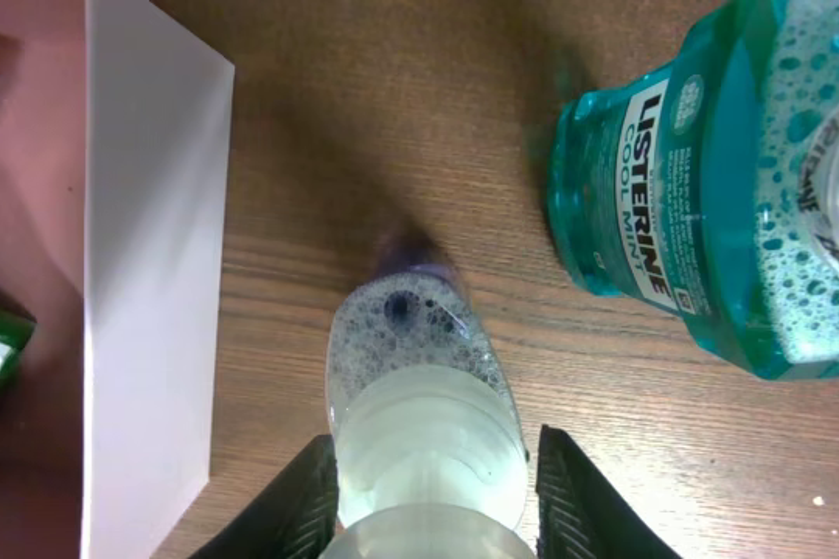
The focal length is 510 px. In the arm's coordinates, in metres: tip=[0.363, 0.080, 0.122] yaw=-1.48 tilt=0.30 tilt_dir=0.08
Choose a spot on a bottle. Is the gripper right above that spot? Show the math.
Bottle: at (735, 188)
Going straight down, the gripper lands at: (417, 452)
Error right in the picture ≈ 0.057 m
Error up in the picture ≈ 0.052 m
Picture right, in the arm's axes = (cos(yaw), sin(yaw)) = (cos(-1.48), sin(-1.48)) = (0.091, -0.996)
Picture up, in the arm's axes = (-sin(yaw), cos(yaw)) = (0.996, 0.091)
Move = error right × picture right + error up × picture up = 0.057 × (0.091, -0.996) + 0.052 × (0.996, 0.091) = (0.057, -0.052) m
Goal = tip + move = (0.363, 0.080) + (0.057, -0.052) = (0.420, 0.028) m
Distance to move = √(0.057² + (-0.052)²) = 0.077 m
Lined up (within 0.02 m)? 0.077 ≥ 0.02, so no
